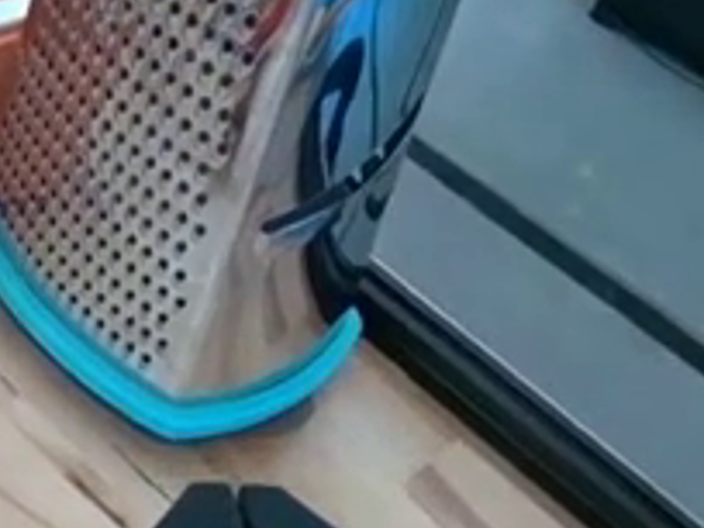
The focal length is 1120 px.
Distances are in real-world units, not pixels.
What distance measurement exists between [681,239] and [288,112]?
2.087 metres

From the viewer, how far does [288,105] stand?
0.324 metres

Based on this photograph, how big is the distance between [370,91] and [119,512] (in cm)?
16.1

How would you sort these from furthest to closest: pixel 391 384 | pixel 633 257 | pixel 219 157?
pixel 633 257 → pixel 391 384 → pixel 219 157

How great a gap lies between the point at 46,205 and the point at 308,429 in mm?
131

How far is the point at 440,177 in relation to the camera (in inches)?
87.28

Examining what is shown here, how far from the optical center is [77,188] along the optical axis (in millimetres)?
375

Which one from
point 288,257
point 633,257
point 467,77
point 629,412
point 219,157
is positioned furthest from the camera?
point 467,77

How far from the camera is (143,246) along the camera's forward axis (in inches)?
14.24

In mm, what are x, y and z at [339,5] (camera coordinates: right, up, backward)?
(-5, 68, -309)

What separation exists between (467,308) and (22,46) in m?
1.582

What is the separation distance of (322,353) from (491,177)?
73.61 inches

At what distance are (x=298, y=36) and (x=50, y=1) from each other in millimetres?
101

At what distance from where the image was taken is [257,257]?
0.358 m

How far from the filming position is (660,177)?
8.100 feet

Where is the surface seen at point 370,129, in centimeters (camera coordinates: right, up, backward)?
(0.4, 4.0, -35.3)

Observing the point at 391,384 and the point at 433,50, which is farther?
the point at 391,384

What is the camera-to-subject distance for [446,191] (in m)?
2.161

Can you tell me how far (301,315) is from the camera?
400 mm

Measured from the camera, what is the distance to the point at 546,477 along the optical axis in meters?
0.449

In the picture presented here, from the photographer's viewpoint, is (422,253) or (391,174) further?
(422,253)

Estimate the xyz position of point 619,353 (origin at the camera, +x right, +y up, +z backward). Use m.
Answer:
(0.429, -0.152, -1.973)
